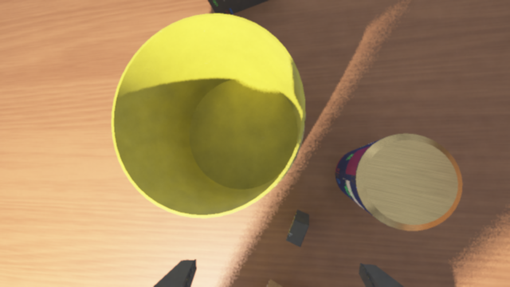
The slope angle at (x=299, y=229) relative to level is 0°.
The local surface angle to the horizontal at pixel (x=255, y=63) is 84°.
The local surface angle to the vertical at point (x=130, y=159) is 1°.
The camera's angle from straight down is 13°.
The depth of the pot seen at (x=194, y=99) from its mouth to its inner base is 4 inches.
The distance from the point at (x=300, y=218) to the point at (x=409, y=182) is 5 inches.
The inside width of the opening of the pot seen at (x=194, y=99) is 6 inches.
